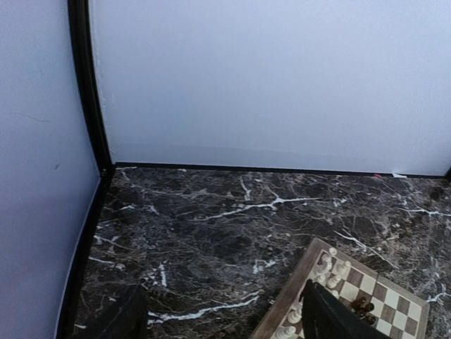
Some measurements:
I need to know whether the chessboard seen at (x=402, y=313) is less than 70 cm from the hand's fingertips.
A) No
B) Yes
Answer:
B
